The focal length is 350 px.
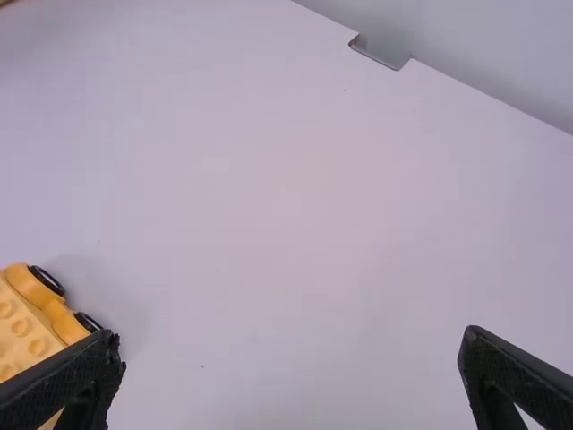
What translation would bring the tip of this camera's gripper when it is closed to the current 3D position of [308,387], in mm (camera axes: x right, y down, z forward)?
(12, 68, 118)

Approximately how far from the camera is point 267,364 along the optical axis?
0.22m

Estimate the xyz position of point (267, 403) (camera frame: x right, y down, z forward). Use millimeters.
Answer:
(-12, 110, 208)

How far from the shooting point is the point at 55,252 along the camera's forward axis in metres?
0.25

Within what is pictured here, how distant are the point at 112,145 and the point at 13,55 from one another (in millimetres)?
167

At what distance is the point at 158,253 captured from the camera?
251 mm

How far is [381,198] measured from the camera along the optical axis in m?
0.28

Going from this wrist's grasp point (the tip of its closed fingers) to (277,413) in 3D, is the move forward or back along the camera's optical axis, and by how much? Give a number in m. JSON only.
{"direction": "forward", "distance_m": 0.110}

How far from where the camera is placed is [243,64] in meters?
0.35

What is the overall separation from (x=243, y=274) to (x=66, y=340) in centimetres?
11.0

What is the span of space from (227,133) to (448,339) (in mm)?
235

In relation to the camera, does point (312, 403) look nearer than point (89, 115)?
Yes

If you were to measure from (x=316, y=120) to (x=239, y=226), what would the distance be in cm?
12.8

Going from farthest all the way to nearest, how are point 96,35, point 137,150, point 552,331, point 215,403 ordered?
point 96,35
point 137,150
point 552,331
point 215,403

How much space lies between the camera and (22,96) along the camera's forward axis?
32.0cm

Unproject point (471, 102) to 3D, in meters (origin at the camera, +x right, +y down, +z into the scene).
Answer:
(0.181, -0.115, 0.344)

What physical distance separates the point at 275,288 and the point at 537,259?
0.20 m

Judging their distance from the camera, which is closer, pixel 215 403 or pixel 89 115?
pixel 215 403

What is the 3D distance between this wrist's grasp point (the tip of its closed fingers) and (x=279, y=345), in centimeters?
13.7

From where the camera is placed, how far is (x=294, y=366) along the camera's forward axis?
218 millimetres

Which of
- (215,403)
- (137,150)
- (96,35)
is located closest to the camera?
(215,403)

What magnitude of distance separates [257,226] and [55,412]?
0.653ft

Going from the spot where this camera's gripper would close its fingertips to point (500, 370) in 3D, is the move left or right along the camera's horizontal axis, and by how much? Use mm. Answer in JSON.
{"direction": "right", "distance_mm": 46}

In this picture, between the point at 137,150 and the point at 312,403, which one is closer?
the point at 312,403

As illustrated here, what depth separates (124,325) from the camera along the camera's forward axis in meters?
0.23

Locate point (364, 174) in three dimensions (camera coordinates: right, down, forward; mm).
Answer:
(65, -38, 294)

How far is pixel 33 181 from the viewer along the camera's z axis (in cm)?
27.6
